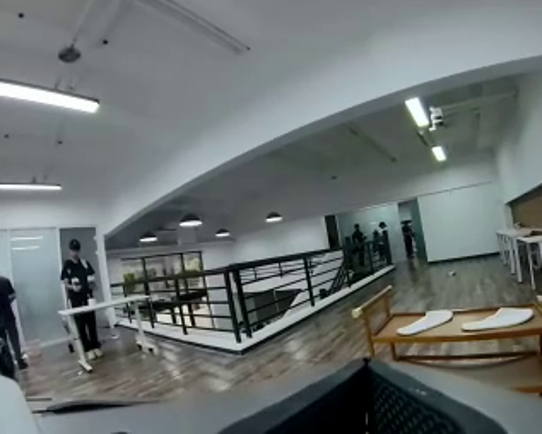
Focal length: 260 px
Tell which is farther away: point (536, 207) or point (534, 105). point (536, 207)
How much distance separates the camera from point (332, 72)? about 2.11 m
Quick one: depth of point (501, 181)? about 3.98 m
